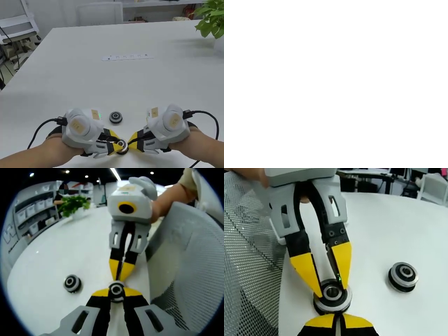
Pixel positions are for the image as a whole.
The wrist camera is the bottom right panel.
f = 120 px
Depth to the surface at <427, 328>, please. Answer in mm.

Around 96 millimetres

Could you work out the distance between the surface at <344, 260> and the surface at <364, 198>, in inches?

Around 16.7 inches

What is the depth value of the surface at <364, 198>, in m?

Around 0.462 metres

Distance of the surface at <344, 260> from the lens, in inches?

Around 4.8 inches

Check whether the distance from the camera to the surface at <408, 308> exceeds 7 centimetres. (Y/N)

Y

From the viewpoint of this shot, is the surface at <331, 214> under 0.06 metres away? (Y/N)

N

